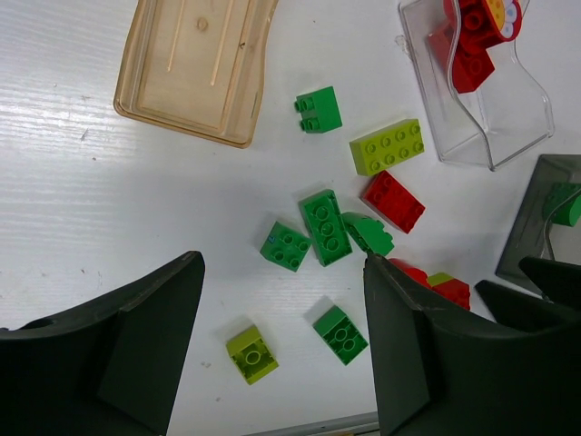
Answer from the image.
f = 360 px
Question: wondering how long the yellow-green brick seen at (394, 144) is
Answer: 6.7 cm.

Question: Could you estimate how far the yellow-green brick seen at (394, 144) is from the camera?
Answer: 31.5 cm.

Question: Give your best guess for how wide the yellow-green brick seen at (394, 144) is.
Answer: 3.4 cm.

